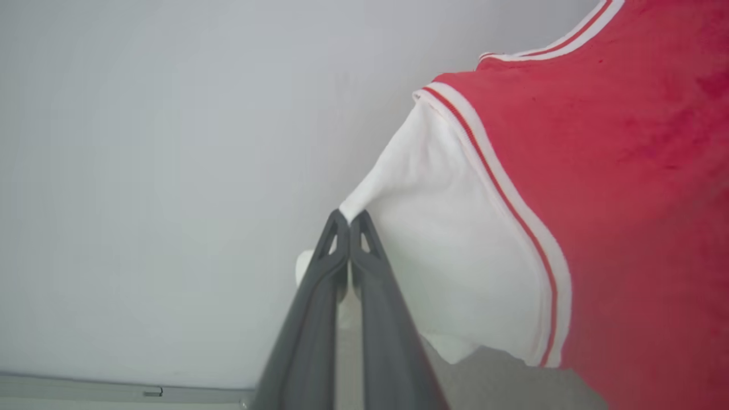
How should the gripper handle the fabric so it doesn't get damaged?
Pinch it gently and lift slowly so the cloth doesn't stretch or tear.
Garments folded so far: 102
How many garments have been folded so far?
102 garments
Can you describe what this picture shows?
A dark two-fingered gripper is at the edge of a red and white garment with striped trim, against a pale grey background.
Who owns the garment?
The photo can't tell me that.
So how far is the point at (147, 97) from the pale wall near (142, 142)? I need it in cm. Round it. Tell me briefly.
About 5 centimeters apart.
